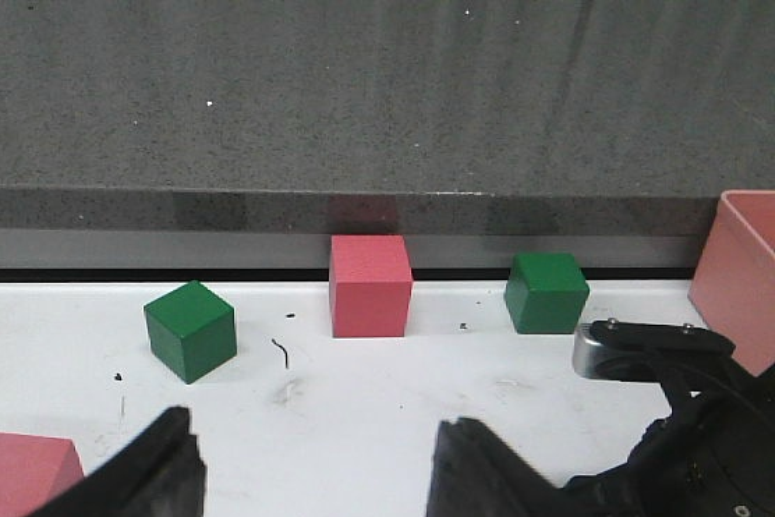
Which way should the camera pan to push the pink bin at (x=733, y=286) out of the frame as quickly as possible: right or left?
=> Left
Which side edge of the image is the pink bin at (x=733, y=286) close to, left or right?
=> Right
